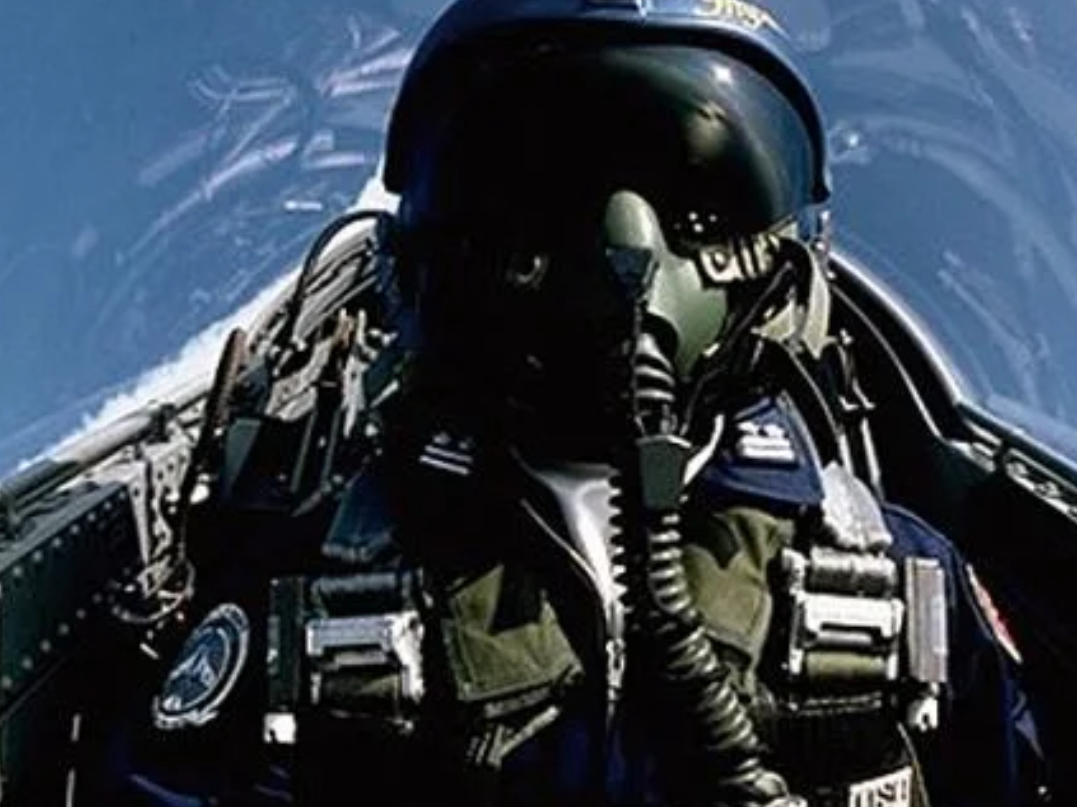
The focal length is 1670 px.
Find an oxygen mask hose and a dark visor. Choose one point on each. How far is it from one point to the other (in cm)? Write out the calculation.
Oxygen mask hose: at (653, 652), depth ≈ 90.1 cm
Dark visor: at (614, 146), depth ≈ 102.8 cm
Offset across the image ≈ 27.5 cm
Depth offset = 102.8 - 90.1 = 12.7 cm
Total distance = √(offset across the image² + depth offset²) = √(27.5² + 12.7²) = 30.3 cm
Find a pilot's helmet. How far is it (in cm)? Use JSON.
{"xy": [599, 182], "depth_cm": 101.6}
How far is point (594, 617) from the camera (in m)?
0.940
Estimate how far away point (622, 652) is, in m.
0.933
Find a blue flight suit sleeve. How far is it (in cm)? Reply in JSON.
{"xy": [976, 729], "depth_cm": 106.6}
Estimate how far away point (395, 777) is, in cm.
93.8
